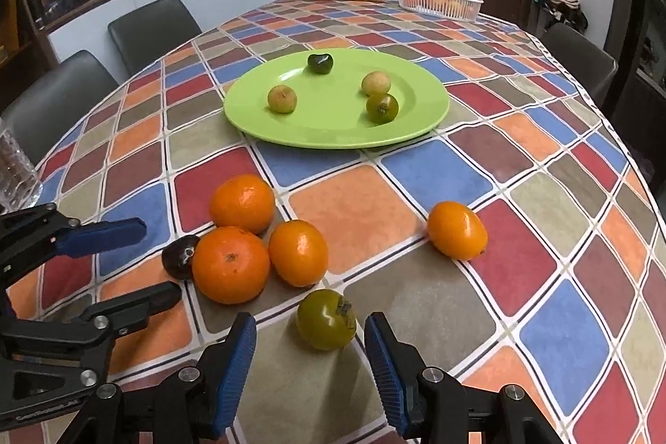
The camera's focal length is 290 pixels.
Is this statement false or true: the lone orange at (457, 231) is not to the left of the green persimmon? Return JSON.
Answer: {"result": "true"}
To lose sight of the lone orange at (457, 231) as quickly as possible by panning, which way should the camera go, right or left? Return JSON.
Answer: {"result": "left"}
